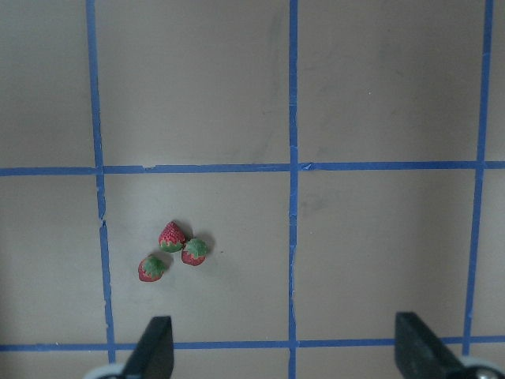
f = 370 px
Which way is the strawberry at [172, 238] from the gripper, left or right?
left
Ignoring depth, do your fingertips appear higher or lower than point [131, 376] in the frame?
higher
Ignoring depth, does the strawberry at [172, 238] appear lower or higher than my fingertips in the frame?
higher
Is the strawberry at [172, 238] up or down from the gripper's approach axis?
down
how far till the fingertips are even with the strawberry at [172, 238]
281 mm
